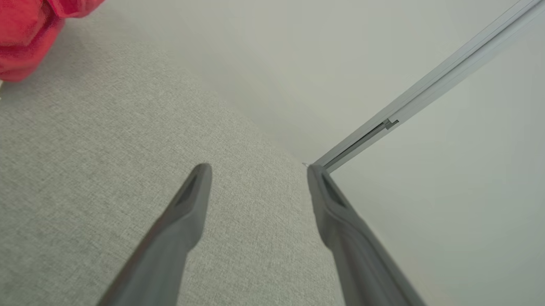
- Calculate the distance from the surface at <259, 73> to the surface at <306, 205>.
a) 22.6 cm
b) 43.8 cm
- b)
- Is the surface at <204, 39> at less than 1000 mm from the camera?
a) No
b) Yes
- b)
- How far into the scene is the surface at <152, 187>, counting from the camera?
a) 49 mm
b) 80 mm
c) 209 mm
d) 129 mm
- c)
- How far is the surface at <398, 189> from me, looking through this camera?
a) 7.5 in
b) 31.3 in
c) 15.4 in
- b)
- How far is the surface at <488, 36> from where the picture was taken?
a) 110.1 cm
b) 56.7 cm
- b)
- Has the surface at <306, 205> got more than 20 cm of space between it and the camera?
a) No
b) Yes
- b)
